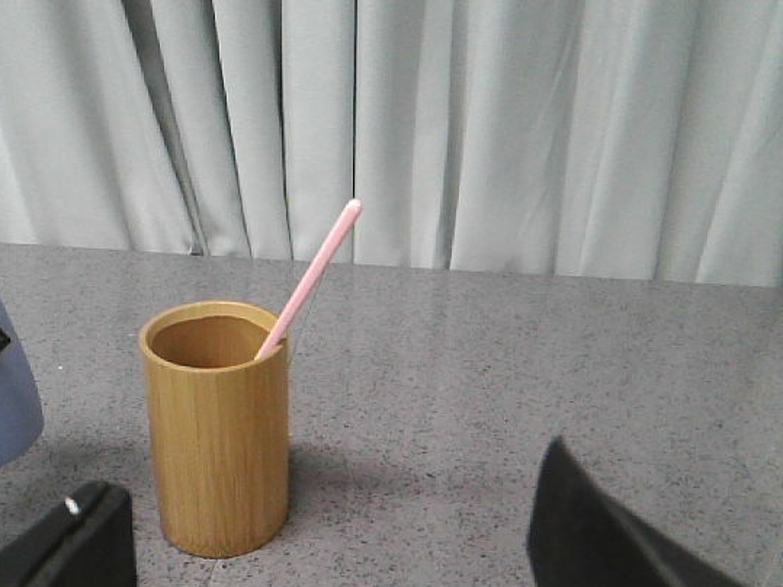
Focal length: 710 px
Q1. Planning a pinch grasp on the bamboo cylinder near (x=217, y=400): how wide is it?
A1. 76 millimeters

